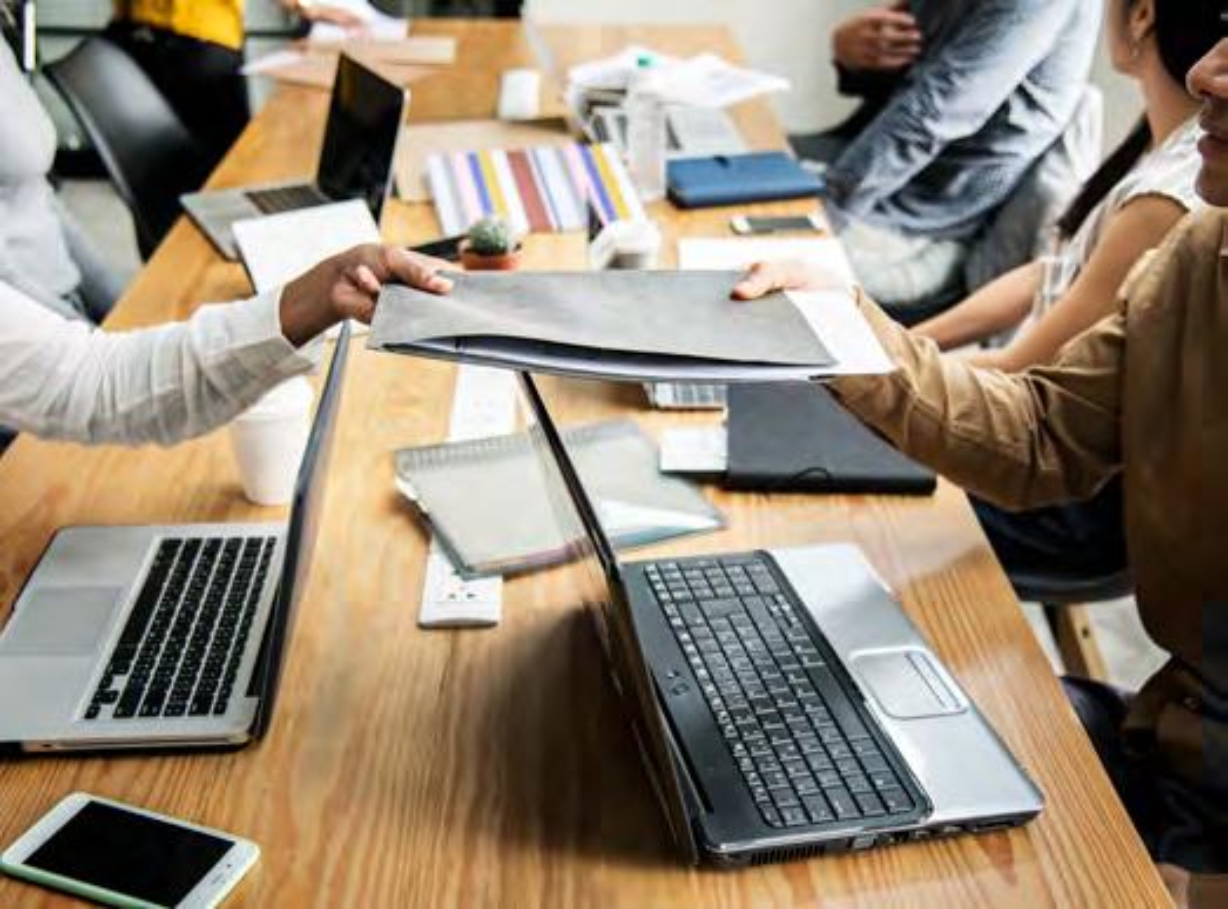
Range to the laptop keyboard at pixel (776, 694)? 1248mm
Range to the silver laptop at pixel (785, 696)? 1246mm
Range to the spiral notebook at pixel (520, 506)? 1459mm
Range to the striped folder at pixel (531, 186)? 2131mm
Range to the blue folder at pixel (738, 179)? 2143mm
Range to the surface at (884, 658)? 1296mm
